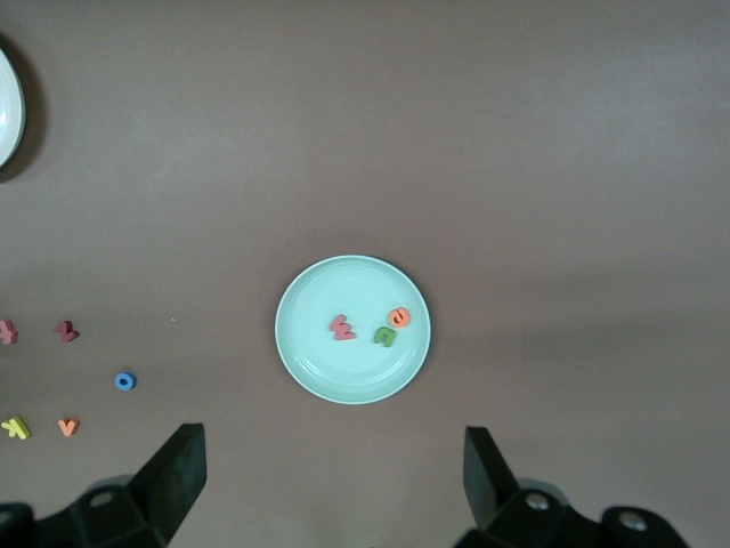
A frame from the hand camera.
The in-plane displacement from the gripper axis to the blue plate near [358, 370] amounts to 3 mm to the right and 116 mm down.
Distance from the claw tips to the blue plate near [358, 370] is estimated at 434 mm.
